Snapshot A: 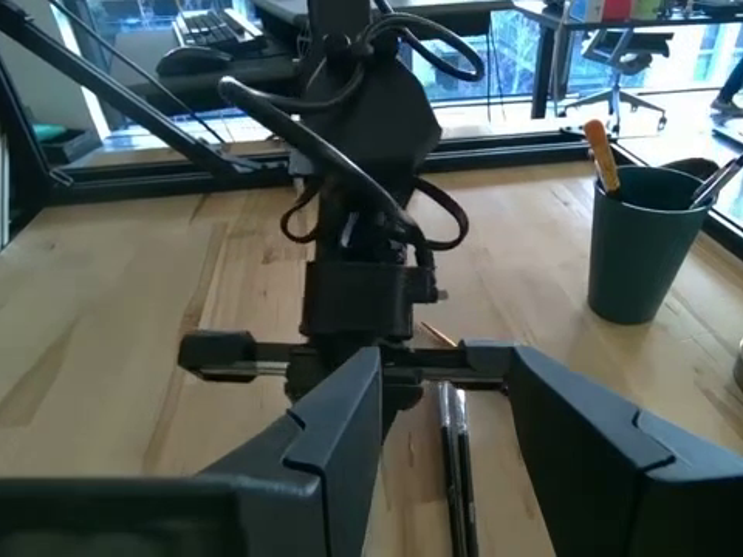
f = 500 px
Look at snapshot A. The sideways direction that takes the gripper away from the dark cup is left.
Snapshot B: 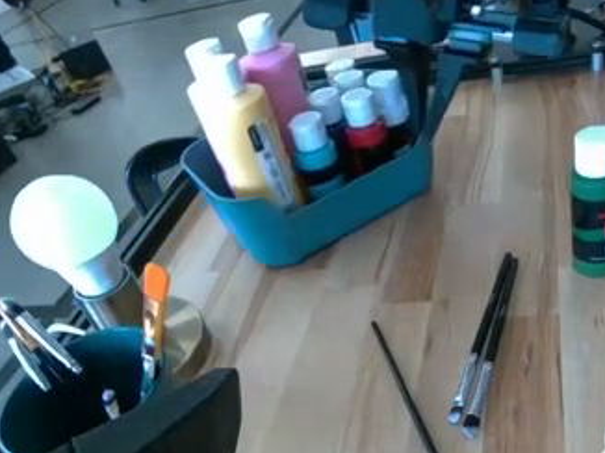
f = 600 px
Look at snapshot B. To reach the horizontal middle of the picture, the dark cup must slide right.
